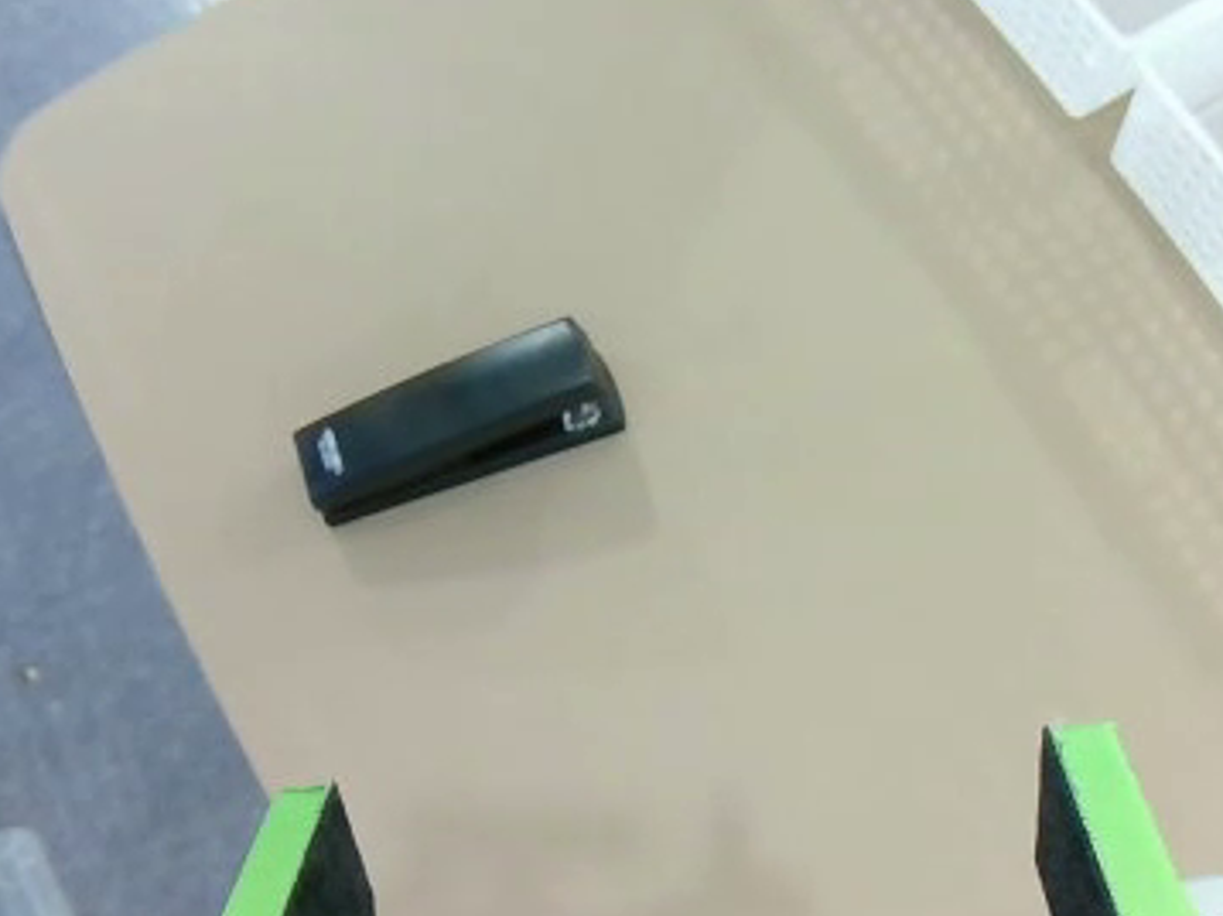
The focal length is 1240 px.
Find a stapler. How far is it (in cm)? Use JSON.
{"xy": [462, 425], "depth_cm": 43.0}
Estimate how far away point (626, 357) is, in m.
0.481
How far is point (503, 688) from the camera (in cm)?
44.5
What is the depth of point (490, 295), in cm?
49.1
